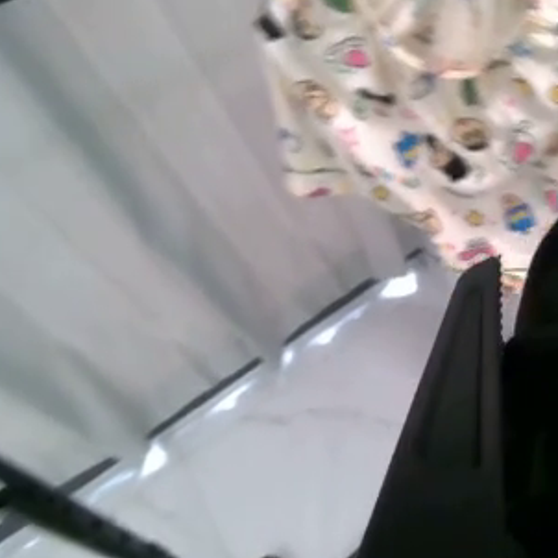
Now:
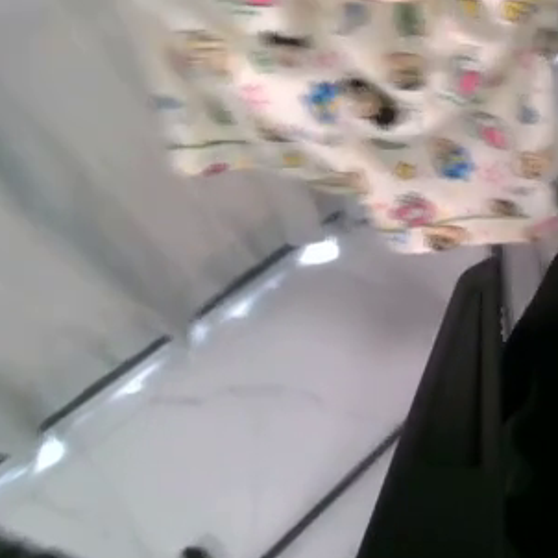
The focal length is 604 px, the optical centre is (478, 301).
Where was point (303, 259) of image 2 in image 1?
[385, 293]
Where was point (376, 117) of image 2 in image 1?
[447, 169]
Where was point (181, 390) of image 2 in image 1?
[269, 409]
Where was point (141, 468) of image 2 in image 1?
[229, 479]
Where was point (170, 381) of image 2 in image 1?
[261, 400]
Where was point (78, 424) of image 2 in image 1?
[179, 435]
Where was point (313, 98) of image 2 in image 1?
[396, 145]
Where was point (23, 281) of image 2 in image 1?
[142, 304]
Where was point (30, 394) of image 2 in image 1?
[141, 405]
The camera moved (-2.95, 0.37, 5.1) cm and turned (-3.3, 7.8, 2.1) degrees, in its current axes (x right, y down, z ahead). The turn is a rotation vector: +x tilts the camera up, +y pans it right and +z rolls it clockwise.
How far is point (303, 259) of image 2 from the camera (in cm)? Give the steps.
Match in image 1: (385, 293)
Lens distortion: small
With the camera's turn undone = (385, 293) rotated by (3.3, -7.8, -2.1) degrees = (297, 262)
Disparity in x = 297 - 303 = -6 px, too small to triangulate
Depth by eye: about 158.3 cm
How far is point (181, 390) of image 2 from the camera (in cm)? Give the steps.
Match in image 1: (269, 409)
Lens distortion: small
With the camera's turn undone = (269, 409) rotated by (3.3, -7.8, -2.1) degrees = (178, 388)
Disparity in x = 178 - 181 = -3 px, too small to triangulate
Depth by eye: about 138.8 cm
